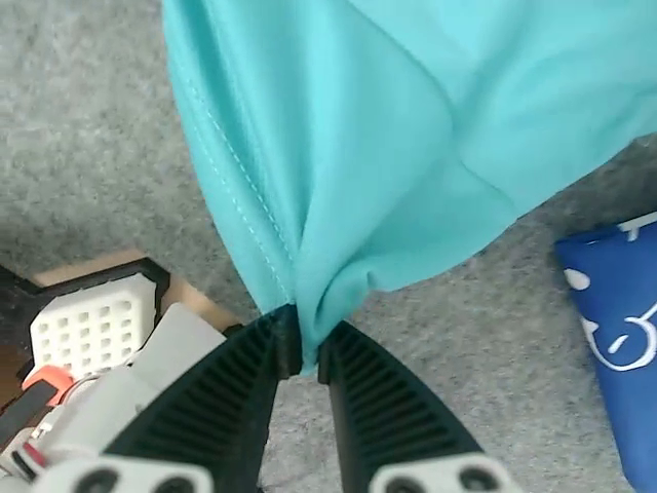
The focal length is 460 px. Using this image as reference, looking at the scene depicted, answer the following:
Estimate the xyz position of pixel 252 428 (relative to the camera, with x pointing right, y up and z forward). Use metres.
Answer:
(-0.017, -0.036, 0.092)

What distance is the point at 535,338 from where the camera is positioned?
22.3cm

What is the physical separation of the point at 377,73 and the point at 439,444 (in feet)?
0.366

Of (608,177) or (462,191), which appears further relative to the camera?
(608,177)

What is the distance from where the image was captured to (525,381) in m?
0.235

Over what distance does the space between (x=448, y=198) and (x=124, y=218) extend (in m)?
0.138

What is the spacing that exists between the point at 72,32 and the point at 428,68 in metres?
0.130

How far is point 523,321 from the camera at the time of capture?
8.60 inches

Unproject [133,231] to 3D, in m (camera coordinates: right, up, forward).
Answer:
(-0.091, 0.007, 0.206)

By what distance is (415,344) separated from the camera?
227 millimetres

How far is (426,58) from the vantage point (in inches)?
5.98

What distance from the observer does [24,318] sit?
0.223 m

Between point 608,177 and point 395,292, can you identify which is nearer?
point 608,177

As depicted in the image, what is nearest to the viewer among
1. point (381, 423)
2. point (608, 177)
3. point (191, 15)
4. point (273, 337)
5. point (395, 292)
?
point (381, 423)

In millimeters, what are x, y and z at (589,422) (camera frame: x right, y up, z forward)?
(133, -93, 246)

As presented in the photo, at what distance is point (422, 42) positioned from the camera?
0.493 ft

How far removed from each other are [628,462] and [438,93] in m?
0.204

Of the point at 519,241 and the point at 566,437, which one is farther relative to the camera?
the point at 566,437

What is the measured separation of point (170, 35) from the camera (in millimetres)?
146

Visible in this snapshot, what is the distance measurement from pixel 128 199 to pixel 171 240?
2.5cm

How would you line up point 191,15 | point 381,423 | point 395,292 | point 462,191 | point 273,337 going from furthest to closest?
point 395,292
point 462,191
point 191,15
point 273,337
point 381,423

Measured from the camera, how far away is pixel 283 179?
0.486 ft

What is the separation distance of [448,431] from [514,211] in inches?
4.17
